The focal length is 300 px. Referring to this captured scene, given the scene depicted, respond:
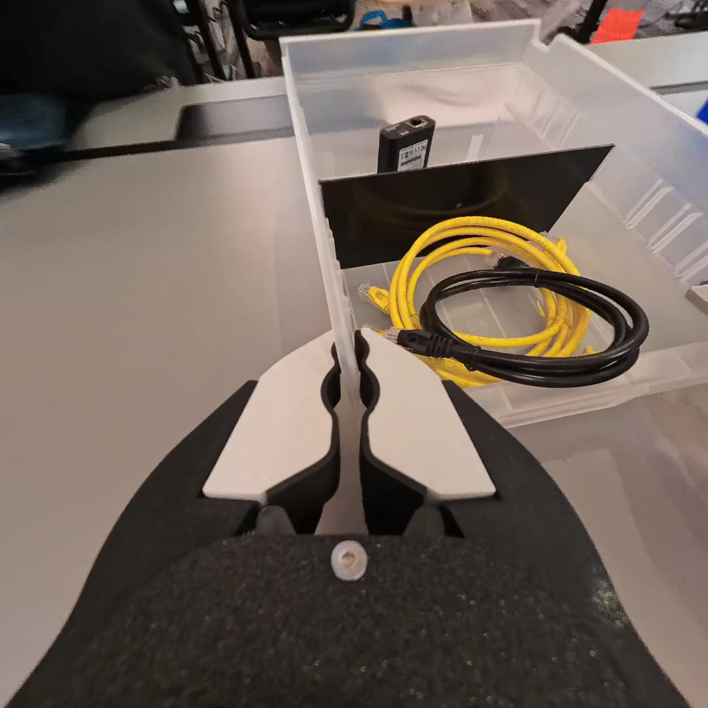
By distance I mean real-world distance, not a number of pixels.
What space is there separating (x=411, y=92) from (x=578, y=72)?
0.420ft

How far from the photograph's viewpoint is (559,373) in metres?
0.138

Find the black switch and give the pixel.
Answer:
(406, 147)

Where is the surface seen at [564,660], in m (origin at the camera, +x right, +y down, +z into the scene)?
(0.028, 0.041, 0.039)

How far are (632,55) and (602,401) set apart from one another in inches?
25.22

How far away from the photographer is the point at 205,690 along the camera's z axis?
0.037m

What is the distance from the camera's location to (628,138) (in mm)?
201

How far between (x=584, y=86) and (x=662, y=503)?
293mm

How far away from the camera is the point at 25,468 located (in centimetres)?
19.3

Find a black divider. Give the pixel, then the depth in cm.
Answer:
(460, 199), 20.6 cm

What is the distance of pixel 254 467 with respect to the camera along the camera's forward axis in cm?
6.8

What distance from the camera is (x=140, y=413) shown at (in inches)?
8.19

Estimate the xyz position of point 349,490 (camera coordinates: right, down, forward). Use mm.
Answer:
(-3, 83, 180)

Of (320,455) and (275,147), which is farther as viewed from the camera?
(275,147)

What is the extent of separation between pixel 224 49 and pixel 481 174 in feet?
9.229

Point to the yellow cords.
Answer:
[479,245]

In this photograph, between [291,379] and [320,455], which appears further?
[291,379]

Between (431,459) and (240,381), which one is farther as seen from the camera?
(240,381)

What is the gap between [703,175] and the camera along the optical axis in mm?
166

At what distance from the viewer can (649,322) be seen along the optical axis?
22.0 cm
